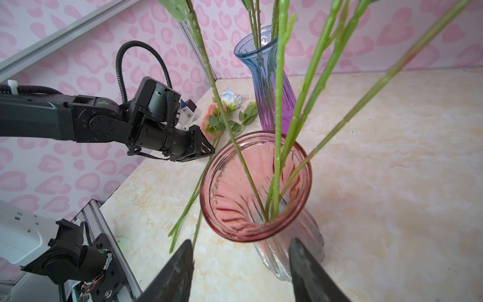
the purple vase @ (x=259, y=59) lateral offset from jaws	1.5in to the right
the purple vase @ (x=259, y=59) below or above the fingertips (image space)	Above
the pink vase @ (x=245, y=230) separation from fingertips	1.3in
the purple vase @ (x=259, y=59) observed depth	12.2in
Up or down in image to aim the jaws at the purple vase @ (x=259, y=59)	Up
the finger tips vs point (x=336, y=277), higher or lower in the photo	Higher
